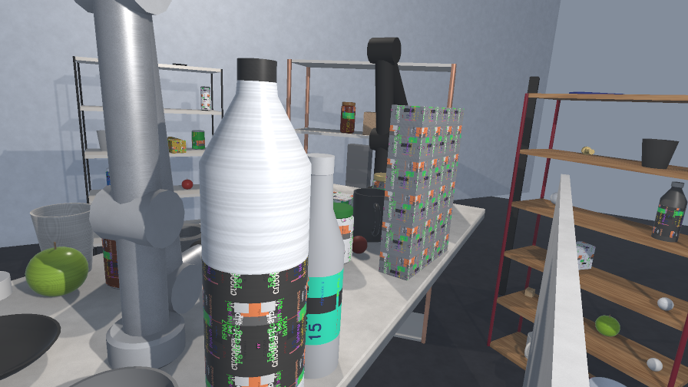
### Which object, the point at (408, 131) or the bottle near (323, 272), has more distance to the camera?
point at (408, 131)

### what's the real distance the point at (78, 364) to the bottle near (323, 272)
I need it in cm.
28.0

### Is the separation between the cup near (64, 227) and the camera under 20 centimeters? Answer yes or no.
no

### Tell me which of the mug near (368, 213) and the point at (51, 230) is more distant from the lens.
mug near (368, 213)

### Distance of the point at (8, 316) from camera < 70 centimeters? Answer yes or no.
yes

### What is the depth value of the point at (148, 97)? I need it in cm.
36.8

